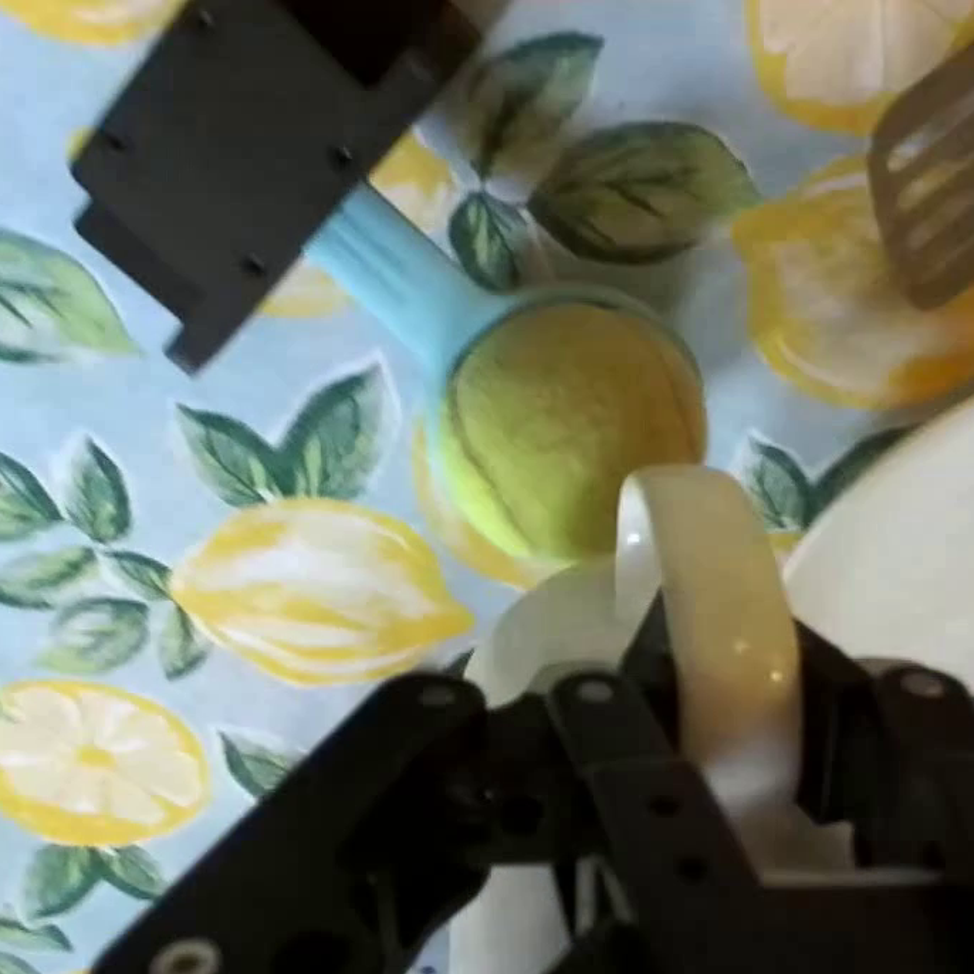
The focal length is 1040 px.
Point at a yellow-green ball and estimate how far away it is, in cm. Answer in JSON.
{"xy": [574, 395], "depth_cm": 23.2}
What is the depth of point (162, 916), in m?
0.090
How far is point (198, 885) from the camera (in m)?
0.094
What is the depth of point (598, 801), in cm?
9.8
